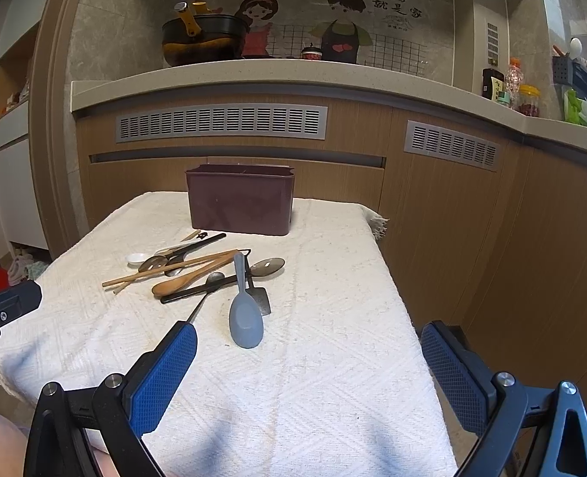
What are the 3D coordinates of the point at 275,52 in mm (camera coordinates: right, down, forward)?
(-89, -809, 955)

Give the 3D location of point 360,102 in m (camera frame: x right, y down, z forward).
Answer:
(0.150, -0.312, 0.541)

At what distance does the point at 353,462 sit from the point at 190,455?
0.116 metres

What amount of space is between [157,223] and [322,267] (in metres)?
0.332

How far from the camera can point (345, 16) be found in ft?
2.777

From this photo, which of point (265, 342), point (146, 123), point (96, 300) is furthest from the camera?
point (146, 123)

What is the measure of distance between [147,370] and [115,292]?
0.907ft

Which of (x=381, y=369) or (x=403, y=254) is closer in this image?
(x=381, y=369)

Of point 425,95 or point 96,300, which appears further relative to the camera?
point 425,95

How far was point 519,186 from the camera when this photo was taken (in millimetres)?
538

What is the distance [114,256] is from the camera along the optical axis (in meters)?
0.358

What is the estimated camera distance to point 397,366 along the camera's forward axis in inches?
8.53

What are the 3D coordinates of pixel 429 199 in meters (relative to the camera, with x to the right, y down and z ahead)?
(0.349, -0.102, 0.619)

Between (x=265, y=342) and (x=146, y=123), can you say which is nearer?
(x=265, y=342)

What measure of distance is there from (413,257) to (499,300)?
1.049ft

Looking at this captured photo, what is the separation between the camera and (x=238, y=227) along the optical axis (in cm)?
45.0

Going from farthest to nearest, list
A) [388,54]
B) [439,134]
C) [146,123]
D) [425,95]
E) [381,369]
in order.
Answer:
[388,54] → [146,123] → [439,134] → [425,95] → [381,369]

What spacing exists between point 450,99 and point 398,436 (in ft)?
2.127

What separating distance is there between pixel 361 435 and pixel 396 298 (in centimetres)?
19.0

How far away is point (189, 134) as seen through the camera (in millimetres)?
602

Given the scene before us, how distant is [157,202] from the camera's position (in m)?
0.574

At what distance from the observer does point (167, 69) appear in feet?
1.660

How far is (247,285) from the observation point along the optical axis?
319 millimetres
